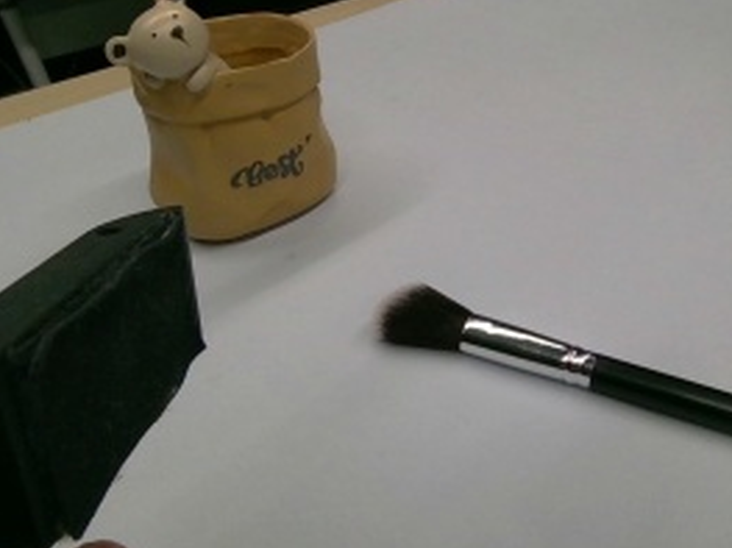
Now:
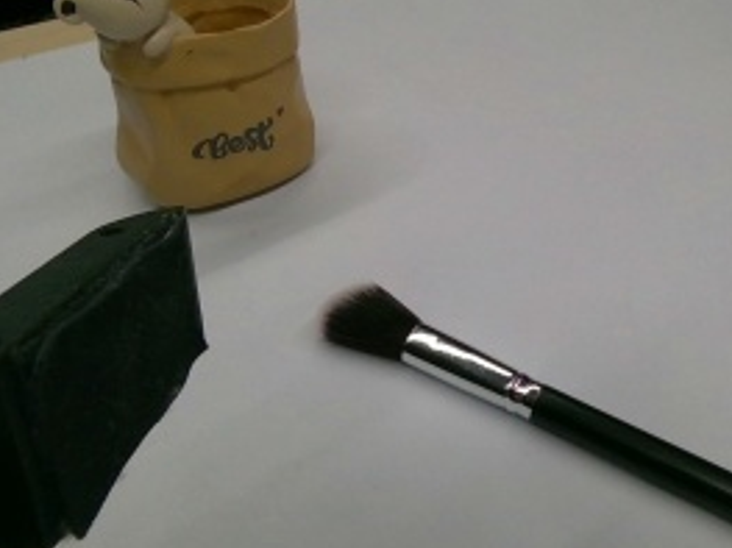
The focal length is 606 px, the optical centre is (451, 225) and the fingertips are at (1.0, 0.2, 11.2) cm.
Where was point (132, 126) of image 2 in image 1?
[170, 162]
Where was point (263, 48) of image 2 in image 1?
[293, 79]
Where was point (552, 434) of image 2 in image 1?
[611, 398]
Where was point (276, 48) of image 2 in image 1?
[304, 79]
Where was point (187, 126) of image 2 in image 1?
[226, 156]
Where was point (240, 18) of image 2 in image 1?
[260, 57]
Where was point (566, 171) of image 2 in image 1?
[571, 175]
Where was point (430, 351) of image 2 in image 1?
[487, 337]
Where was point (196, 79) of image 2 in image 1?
[234, 111]
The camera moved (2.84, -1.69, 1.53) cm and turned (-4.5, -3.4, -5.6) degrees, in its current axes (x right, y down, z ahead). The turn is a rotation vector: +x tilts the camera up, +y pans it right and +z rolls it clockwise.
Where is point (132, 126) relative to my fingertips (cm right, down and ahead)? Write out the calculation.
In image 1: (170, 162)
Lens distortion: small
With the camera's turn undone = (170, 162) rotated by (4.5, 3.4, 5.6) degrees = (219, 90)
Parallax in x = 219 - 132 = 87 px
Pixels from centre = 219 - 451 = -232 px
Depth = (focal length · move right - pixels from centre · move ahead) / parallax = (606 · 2.84 - (-232) · 1.53) / 87 = (1721.04 - (-354.96)) / 87 = 2076 / 87 = 23.9 cm
Right of the camera = (x - centre x) · depth / focal length = (132 - 451) · 23.9 / 606 = -12.6 cm
Down from the camera = (y - centre y) · depth / focal length = (126 - 225) · 23.9 / 606 = -3.9 cm
Offset = (right, down, depth) - fingertips = (-12.6, -3.9, 23.9) - (1.0, 0.2, 11.2) = (-13.6, -4.1, 12.7) cm
Between the fingers? no
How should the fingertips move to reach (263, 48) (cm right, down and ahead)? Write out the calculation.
In image 1: (293, 79)
Lens distortion: small
With the camera's turn undone = (293, 79) rotated by (4.5, 3.4, 5.6) degrees = (345, 17)
Parallax in x = 345 - 263 = 82 px
Pixels from centre = 345 - 451 = -106 px
Depth = (focal length · move right - pixels from centre · move ahead) / parallax = (606 · 2.84 - (-106) · 1.53) / 82 = (1721.04 - (-162.18)) / 82 = 1883.22 / 82 = 23.0 cm
Right of the camera = (x - centre x) · depth / focal length = (263 - 451) · 23.0 / 606 = -7.1 cm
Down from the camera = (y - centre y) · depth / focal length = (48 - 225) · 23.0 / 606 = -6.7 cm
Offset = (right, down, depth) - fingertips = (-7.1, -6.7, 23.0) - (1.0, 0.2, 11.2) = (-8.1, -6.9, 11.8) cm
Between the fingers? no
